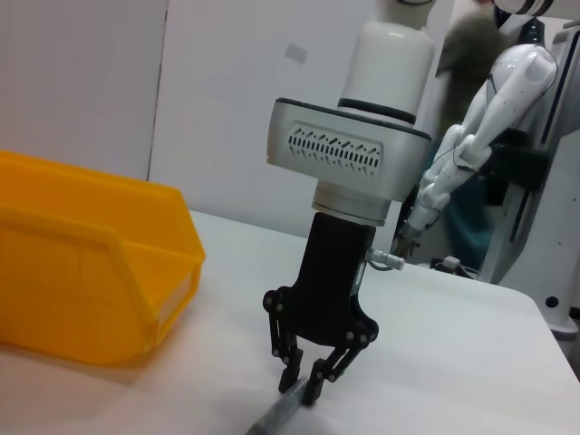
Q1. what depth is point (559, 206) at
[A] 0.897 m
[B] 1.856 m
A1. B

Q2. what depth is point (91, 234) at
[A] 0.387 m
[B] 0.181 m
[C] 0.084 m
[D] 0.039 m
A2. A

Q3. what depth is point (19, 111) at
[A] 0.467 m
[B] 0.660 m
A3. B

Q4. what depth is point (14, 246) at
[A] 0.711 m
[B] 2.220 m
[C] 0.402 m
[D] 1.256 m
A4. C

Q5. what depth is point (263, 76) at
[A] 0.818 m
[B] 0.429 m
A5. A

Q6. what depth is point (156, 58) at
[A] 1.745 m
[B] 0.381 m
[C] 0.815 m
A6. C

